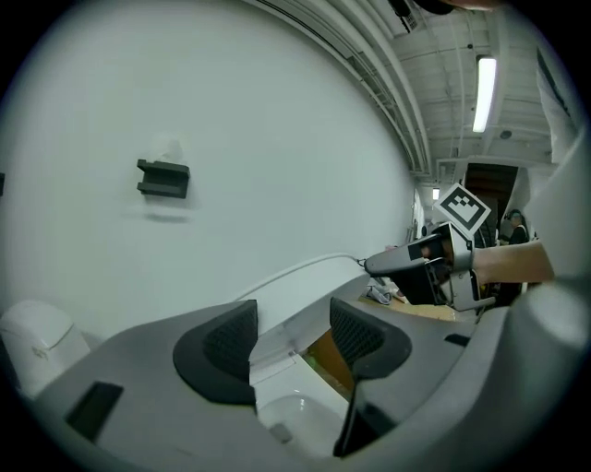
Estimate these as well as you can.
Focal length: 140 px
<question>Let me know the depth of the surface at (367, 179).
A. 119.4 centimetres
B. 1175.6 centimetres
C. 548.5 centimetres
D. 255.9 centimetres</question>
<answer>A. 119.4 centimetres</answer>
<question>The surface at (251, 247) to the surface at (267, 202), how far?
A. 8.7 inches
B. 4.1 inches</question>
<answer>A. 8.7 inches</answer>
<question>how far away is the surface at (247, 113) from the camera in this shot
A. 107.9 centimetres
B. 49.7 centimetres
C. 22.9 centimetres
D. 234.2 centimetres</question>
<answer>B. 49.7 centimetres</answer>
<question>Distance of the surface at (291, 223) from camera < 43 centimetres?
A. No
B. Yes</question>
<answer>A. No</answer>
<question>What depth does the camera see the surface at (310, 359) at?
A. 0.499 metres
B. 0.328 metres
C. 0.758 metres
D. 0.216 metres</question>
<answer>C. 0.758 metres</answer>
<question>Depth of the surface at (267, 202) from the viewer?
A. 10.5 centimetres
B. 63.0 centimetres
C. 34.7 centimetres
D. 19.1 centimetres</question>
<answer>B. 63.0 centimetres</answer>
